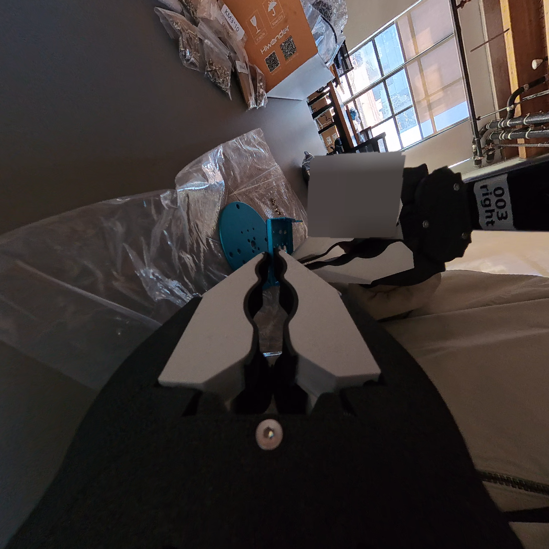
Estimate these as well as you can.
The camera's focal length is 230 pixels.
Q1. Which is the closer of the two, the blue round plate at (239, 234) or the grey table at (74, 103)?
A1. the grey table

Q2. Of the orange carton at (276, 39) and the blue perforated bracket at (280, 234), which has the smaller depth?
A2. the blue perforated bracket

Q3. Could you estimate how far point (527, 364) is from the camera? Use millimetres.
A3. ~200 mm

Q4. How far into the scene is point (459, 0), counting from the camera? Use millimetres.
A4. ~4022 mm

